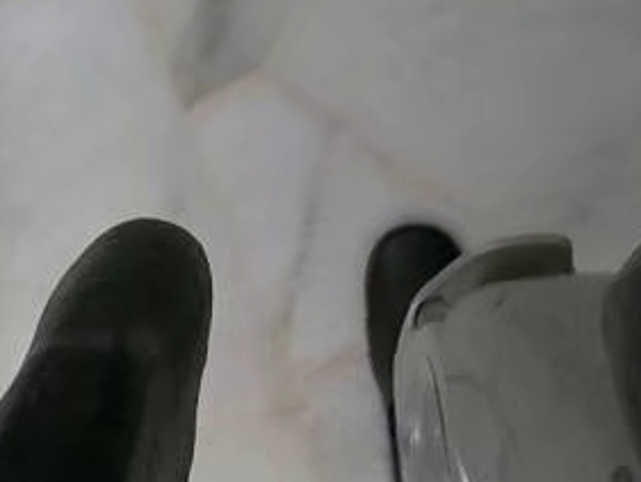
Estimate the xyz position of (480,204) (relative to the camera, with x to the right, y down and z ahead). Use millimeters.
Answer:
(104, -24, 594)

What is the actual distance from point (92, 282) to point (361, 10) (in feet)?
1.73

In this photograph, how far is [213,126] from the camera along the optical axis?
60.3cm

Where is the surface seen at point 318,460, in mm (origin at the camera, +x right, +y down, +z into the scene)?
(-1, 147, 616)

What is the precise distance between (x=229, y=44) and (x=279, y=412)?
0.24m

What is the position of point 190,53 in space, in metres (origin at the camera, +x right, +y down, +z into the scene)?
(-0.084, -0.122, 0.599)

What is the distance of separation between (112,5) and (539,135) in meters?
0.29

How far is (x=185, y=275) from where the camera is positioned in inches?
3.63

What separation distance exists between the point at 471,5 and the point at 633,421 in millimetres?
517

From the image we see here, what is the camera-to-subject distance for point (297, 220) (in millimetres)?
605

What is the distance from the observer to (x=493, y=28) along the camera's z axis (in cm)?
58.3

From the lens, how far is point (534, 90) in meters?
0.58

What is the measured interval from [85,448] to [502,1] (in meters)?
0.56

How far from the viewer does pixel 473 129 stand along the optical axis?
0.59 m

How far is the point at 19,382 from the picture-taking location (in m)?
0.07

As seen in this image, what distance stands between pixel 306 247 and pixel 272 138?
0.246 feet

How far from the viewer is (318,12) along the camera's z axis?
590mm

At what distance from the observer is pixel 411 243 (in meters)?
0.60
